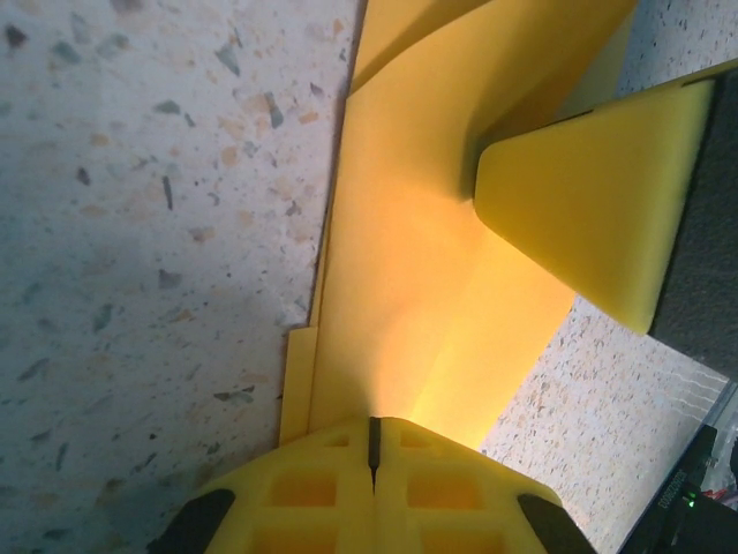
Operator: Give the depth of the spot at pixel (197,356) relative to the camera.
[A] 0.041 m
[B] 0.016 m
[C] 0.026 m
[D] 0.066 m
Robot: [D] 0.066 m
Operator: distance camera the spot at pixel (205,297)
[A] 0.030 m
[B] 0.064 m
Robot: [B] 0.064 m
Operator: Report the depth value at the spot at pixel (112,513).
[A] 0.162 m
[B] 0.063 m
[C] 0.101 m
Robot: [B] 0.063 m
